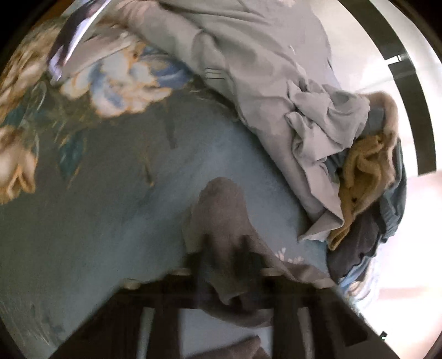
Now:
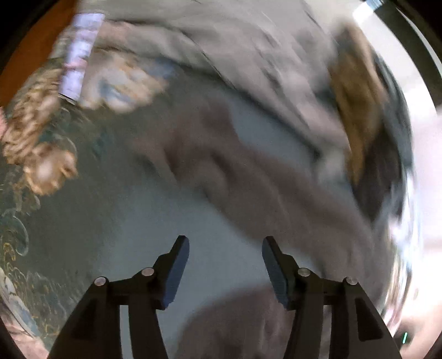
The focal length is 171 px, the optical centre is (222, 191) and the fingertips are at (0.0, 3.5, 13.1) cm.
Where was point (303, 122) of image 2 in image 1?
[307, 187]
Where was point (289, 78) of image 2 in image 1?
[312, 137]
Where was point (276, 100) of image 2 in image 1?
[287, 155]
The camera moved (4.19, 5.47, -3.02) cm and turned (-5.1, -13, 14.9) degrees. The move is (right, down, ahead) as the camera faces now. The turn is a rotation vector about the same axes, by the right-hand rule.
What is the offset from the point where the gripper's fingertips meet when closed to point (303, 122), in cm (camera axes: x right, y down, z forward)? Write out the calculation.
Match in image 1: (307, 187)
Lens distortion: too large to triangulate
Depth ≈ 23.8 cm
Right of the camera ≈ 13.1 cm
Down from the camera ≈ -11.3 cm
From the fingertips = (right, down, depth) - fingertips = (13.1, -11.3, 23.8) - (0.0, 3.5, 13.1) = (13.1, -14.8, 10.7) cm
Between the fingers? no
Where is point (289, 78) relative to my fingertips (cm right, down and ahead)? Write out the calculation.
Match in image 1: (312, 137)
Lens distortion: too large to triangulate
Depth ≈ 20.0 cm
Right of the camera ≈ 10.0 cm
Down from the camera ≈ -17.0 cm
From the fingertips = (right, down, depth) - fingertips = (10.0, -17.0, 20.0) - (0.0, 3.5, 13.1) = (10.0, -20.5, 6.9) cm
Between the fingers? no
